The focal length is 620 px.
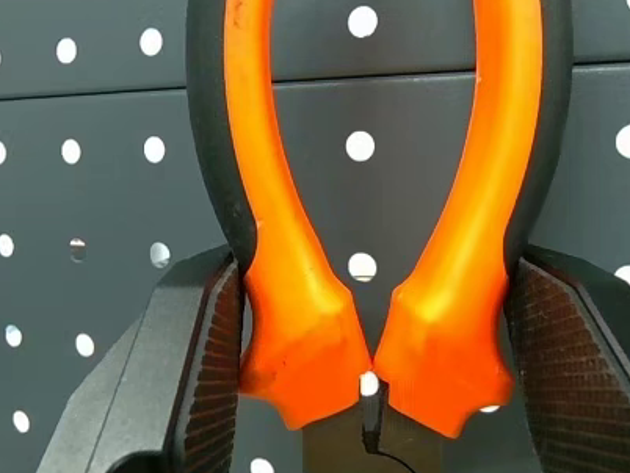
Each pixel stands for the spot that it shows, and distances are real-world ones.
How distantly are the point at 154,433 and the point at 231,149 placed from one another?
38 mm

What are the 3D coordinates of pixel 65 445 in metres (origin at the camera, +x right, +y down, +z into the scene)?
(-0.025, 0.021, 0.061)

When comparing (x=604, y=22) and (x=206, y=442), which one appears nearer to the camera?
(x=206, y=442)

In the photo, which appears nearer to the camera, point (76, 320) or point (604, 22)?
point (604, 22)

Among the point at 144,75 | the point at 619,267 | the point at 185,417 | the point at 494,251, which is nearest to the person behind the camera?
the point at 185,417

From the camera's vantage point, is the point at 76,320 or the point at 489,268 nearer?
the point at 489,268

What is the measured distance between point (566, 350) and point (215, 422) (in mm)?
44

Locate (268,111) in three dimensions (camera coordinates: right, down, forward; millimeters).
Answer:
(-6, -17, 84)

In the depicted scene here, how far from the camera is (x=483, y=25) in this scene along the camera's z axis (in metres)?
0.087

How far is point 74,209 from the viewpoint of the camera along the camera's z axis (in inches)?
5.82

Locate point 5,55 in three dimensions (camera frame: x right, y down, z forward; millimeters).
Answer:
(-77, -45, 150)

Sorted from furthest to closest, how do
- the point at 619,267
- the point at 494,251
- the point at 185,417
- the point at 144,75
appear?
the point at 144,75 > the point at 619,267 > the point at 494,251 > the point at 185,417

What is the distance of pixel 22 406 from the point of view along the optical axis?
0.534 ft

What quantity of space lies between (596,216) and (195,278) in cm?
7.1

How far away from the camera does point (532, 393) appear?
0.090m

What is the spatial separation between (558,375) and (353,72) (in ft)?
0.229

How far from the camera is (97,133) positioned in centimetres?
14.3

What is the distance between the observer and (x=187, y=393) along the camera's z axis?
0.217ft

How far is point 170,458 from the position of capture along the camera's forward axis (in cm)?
6.1

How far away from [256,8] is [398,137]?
4.7 cm

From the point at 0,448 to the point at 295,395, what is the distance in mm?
118

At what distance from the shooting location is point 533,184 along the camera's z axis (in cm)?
8.6

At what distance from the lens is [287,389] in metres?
0.091
